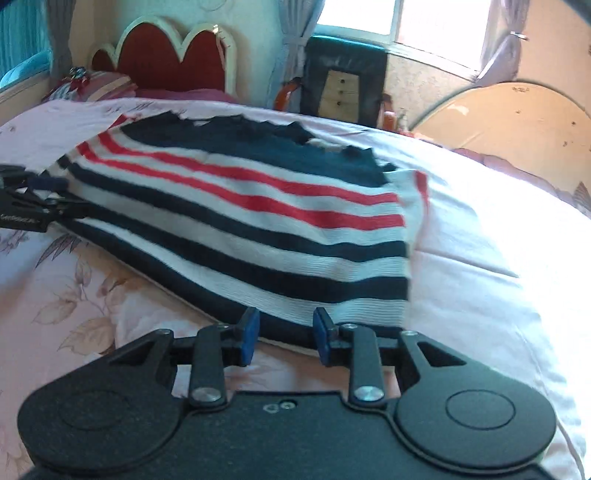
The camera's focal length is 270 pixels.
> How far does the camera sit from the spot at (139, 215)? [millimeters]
225 millimeters
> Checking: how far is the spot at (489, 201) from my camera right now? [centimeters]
32.1 centimeters
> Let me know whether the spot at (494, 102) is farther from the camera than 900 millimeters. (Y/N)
Y
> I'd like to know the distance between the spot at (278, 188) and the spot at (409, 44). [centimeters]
159.7 centimeters
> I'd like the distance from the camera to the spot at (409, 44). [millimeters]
1137 millimeters
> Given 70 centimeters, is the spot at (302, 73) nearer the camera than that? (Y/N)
N
